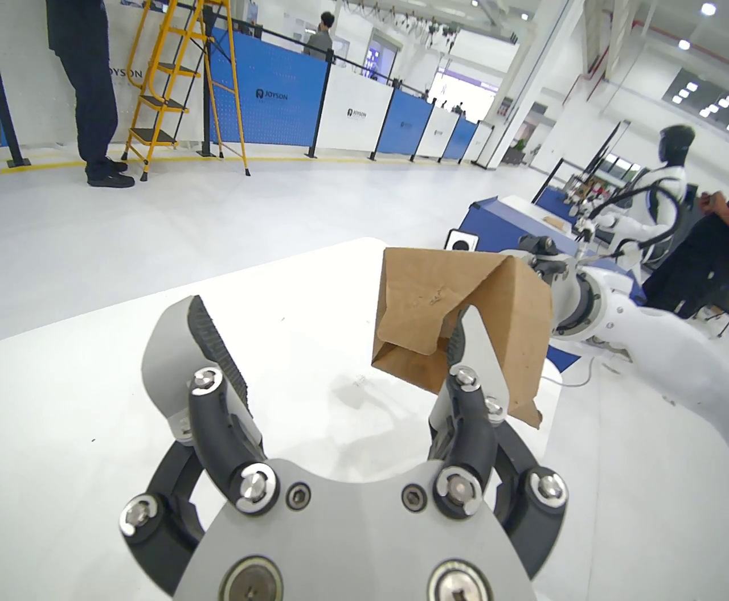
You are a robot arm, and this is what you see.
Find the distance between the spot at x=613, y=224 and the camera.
Approximately 5.3ft.
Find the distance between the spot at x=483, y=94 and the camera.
Approximately 17.9ft.
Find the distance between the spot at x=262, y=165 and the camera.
Approximately 9.3ft.
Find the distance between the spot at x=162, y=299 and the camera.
Approximately 1.4ft.
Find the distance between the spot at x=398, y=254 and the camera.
Approximately 0.6ft.
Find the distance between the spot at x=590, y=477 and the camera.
Approximately 4.0ft.
